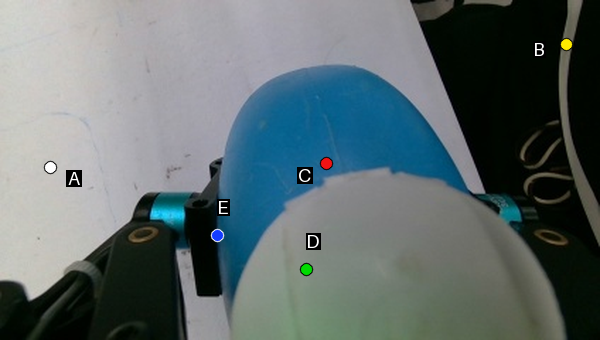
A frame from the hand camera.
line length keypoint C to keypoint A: 292 millimeters
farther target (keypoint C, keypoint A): keypoint A
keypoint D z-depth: 62 millimeters
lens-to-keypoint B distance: 321 millimeters
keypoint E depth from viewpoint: 97 millimeters
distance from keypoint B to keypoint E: 410 millimeters
